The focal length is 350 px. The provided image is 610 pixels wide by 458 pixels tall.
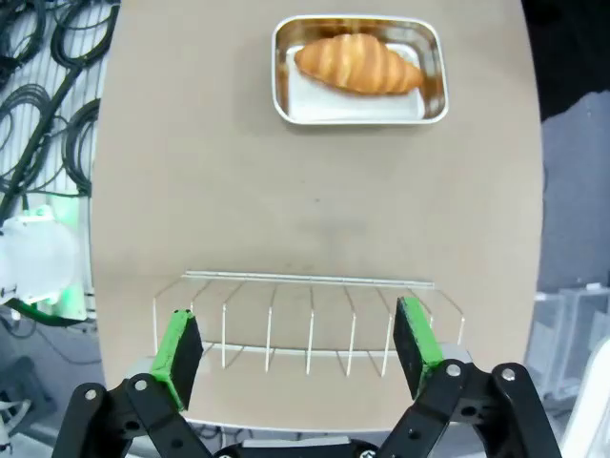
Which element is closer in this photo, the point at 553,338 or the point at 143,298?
the point at 143,298

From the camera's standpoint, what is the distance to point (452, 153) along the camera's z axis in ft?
1.30

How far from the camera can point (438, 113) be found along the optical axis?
0.36 meters

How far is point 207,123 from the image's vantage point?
404 mm

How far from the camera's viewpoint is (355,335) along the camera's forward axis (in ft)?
1.33

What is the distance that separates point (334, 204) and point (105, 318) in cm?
34.5

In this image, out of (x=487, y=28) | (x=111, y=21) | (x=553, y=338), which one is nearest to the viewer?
(x=487, y=28)

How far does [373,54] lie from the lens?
1.127 ft

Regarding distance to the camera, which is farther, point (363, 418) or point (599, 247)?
point (599, 247)

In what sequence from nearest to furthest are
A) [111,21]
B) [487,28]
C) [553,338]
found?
1. [487,28]
2. [111,21]
3. [553,338]

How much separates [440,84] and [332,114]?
5.35 inches

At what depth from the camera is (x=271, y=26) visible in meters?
0.40

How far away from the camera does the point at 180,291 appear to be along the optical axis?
1.343 ft

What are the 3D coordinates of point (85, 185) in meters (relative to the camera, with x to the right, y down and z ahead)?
(-0.398, -0.089, 0.524)

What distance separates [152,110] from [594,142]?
74.41 inches

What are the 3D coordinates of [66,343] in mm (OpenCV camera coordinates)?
(-1227, 543, 1389)

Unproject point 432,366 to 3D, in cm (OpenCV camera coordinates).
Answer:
(3.8, 4.0, 9.7)

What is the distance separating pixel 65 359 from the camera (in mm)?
1394

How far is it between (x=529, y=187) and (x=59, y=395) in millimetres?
2162

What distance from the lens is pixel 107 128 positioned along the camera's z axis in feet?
1.33

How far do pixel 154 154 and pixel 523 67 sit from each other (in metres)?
0.53

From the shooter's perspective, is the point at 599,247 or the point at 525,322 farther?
the point at 599,247

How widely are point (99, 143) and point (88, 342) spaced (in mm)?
1408
